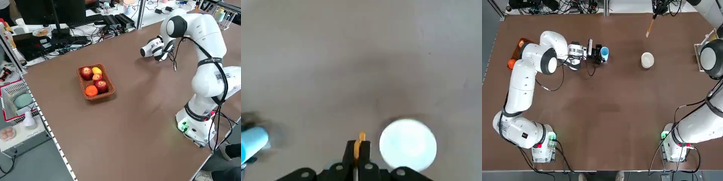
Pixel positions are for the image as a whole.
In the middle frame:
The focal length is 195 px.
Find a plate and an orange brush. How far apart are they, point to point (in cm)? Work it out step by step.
Plate: pixel (407, 144), depth: about 44.5 cm
Orange brush: pixel (359, 142), depth: about 14.7 cm
Offset across the image: about 13.6 cm
Depth offset = 44.5 - 14.7 = 29.8 cm
Total distance = sqrt(offset across the image^2 + depth offset^2) = sqrt(13.6^2 + 29.8^2) = 32.8 cm
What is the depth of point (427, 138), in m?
0.417
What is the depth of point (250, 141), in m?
0.469
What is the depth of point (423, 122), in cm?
44.1
